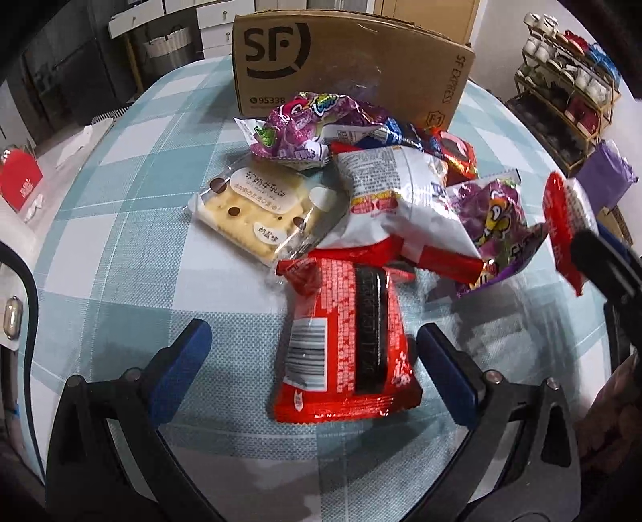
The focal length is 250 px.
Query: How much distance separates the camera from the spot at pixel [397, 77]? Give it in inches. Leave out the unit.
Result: 6.3
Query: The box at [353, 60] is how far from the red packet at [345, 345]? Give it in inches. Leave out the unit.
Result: 7.9
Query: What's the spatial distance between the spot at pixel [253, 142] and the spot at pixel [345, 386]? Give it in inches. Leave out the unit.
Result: 5.7
